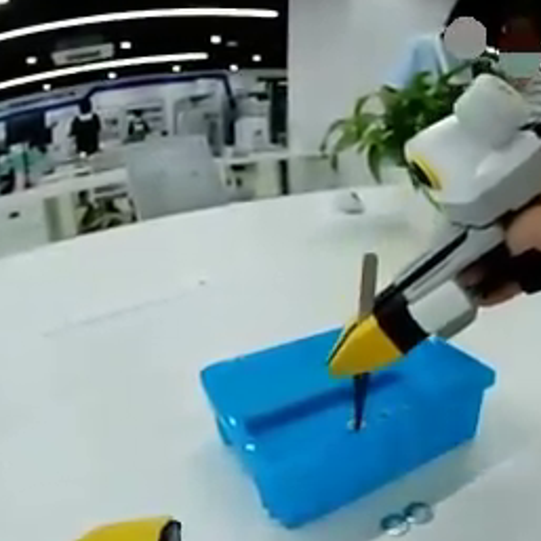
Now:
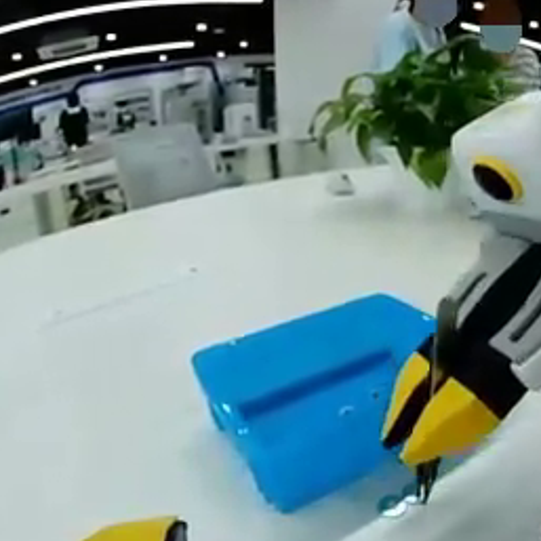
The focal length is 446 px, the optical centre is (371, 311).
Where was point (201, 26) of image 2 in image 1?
[215, 38]
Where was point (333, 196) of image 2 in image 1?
[342, 214]
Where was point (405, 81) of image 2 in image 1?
[417, 101]
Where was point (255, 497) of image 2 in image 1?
[260, 512]
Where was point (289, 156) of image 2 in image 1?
[299, 173]
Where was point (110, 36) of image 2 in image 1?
[125, 45]
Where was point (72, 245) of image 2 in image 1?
[81, 252]
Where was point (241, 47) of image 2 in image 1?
[254, 61]
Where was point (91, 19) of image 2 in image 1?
[106, 27]
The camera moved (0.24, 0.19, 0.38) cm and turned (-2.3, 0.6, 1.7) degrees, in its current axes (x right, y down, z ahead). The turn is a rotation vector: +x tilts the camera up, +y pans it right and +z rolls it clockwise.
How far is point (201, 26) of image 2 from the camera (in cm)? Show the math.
Same point in image 1: (215, 38)
Lens distortion: too large to triangulate
Depth by eye: about 390.6 cm
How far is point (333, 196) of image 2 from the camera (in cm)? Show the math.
Same point in image 1: (342, 214)
Lens distortion: small
Corrected for the turn = (342, 214) rotated by (2.3, -0.6, -1.7) degrees = (334, 196)
Shift in x = 334 - 333 = 1 px, too small to triangulate
Depth by eye: about 96.5 cm
